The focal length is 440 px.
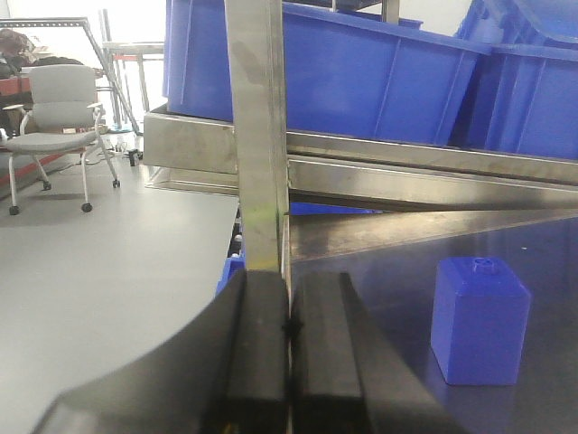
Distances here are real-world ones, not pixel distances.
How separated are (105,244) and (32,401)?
42.54 inches

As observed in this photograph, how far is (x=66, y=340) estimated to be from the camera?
5.212ft

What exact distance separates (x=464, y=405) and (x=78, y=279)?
2008 millimetres

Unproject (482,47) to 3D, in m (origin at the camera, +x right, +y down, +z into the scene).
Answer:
(0.295, -0.218, 0.648)

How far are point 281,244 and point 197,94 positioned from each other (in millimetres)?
241

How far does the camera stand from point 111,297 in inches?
72.34

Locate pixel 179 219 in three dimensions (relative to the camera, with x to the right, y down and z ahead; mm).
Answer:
(-578, 124, 2589)

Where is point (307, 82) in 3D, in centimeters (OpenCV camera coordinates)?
(4.2, -16.6, 64.1)

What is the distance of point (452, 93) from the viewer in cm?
67.5

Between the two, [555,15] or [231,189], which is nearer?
[231,189]

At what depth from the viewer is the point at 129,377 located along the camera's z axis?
6.8cm

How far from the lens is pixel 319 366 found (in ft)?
0.255

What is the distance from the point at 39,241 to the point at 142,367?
2.642 m

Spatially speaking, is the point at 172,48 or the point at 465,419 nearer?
the point at 465,419

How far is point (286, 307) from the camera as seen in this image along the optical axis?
3.93 inches

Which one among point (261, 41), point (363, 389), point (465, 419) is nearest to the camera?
point (363, 389)

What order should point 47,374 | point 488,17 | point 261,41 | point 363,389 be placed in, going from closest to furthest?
point 363,389, point 261,41, point 488,17, point 47,374

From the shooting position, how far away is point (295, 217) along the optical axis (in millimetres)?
566

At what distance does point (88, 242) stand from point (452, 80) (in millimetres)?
2138

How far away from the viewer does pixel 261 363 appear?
3.15 inches

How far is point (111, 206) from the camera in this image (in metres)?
2.850

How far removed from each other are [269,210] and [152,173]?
0.183m
